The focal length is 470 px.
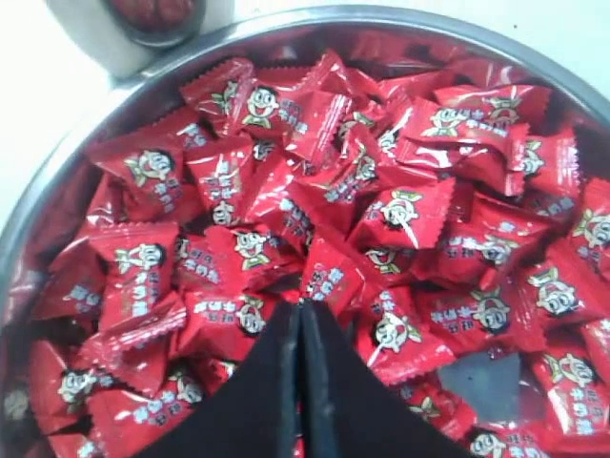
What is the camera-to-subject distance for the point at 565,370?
0.524 ft

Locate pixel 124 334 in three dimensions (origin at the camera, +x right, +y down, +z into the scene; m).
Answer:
(-0.057, 0.040, 0.151)

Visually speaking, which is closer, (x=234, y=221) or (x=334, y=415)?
(x=334, y=415)

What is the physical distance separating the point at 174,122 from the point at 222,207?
0.040m

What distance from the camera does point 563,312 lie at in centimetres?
16.0

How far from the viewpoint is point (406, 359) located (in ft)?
0.507

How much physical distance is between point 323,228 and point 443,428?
0.075 metres

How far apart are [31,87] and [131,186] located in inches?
3.82

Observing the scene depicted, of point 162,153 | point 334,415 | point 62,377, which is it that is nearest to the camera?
point 334,415

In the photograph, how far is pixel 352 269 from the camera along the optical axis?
15.5 centimetres

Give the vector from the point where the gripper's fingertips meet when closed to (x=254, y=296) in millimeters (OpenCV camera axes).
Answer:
(-17, 0, 50)

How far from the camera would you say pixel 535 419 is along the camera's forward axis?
0.161 metres

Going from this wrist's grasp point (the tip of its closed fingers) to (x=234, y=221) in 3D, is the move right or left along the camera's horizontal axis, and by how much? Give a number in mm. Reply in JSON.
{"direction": "left", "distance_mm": 25}

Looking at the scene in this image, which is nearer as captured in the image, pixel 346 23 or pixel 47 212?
pixel 47 212

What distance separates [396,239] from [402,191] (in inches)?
0.70

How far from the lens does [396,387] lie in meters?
0.155

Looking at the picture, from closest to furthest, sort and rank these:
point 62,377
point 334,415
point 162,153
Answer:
point 334,415, point 62,377, point 162,153

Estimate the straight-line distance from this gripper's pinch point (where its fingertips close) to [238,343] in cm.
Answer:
4.3

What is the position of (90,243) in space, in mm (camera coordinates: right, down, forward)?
(-74, 12, 163)

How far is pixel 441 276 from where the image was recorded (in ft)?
0.538

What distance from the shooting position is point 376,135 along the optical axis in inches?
7.37

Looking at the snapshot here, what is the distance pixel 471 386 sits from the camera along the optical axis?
17.0 centimetres

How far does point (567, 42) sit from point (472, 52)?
7.1 cm

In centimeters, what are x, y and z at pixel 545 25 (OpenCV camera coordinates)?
(11.3, -8.6, 22.2)

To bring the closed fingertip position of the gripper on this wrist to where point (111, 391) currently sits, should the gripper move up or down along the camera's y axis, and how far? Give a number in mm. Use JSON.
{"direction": "down", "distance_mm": 26}

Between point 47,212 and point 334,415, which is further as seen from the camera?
point 47,212

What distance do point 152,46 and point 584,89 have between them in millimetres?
158
